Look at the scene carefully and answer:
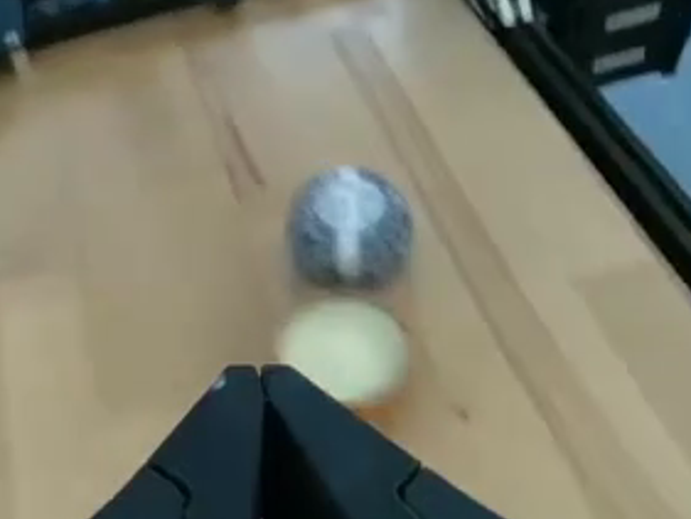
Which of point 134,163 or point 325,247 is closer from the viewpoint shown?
point 325,247

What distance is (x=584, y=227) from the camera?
1.436 ft

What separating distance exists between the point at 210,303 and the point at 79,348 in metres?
0.071

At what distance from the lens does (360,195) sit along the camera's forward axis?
1.311ft

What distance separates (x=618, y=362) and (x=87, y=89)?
354mm

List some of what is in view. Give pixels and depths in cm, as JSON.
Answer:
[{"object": "cream holder", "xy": [340, 345], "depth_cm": 35.6}]

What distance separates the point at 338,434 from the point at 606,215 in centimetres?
38.3

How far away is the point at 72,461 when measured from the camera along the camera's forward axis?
353 millimetres

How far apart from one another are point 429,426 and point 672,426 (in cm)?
10.0

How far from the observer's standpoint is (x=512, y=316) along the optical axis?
1.327ft

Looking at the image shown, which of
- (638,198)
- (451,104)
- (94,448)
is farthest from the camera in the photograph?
(451,104)

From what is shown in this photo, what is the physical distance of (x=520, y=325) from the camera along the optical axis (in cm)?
40.1

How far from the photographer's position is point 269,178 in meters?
0.460

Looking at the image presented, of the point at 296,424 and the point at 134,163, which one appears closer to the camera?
the point at 296,424

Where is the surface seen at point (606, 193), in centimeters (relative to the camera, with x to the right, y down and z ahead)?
(13.2, -3.5, 45.2)

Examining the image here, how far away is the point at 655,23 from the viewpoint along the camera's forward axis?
0.714 m

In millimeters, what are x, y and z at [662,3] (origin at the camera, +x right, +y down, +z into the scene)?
(247, -205, 700)

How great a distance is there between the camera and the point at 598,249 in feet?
1.407
